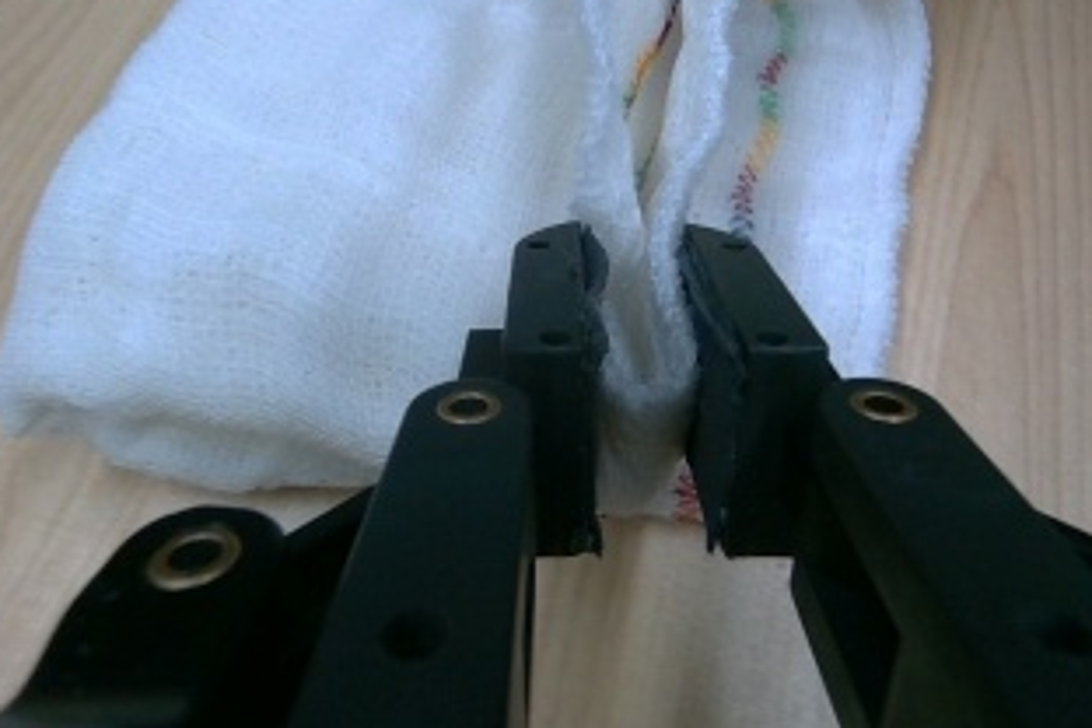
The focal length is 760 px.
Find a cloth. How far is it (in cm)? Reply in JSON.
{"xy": [449, 71], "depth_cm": 12.2}
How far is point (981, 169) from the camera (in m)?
0.157
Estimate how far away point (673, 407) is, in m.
0.091
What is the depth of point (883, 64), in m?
0.159
